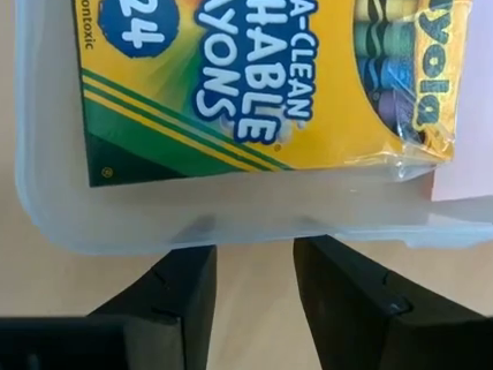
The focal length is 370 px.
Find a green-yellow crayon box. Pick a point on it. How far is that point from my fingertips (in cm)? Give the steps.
Where the fingertips would meet: pixel (253, 242), depth ≈ 11.0 cm
Green-yellow crayon box: pixel (263, 68), depth ≈ 7.7 cm
Ahead = object depth - fingertip depth = 7.7 - 11.0 = -3.3 cm
Right of the fingertips ≈ -0.1 cm
Down from the fingertips ≈ -4.1 cm
Straight-line distance = √(ahead² + right² + down²) = √((-3.3)² + (-0.1)² + (-4.1)²) = 5.3 cm
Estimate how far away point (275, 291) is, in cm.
13.3
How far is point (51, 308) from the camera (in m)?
0.11
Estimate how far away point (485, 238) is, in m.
0.15
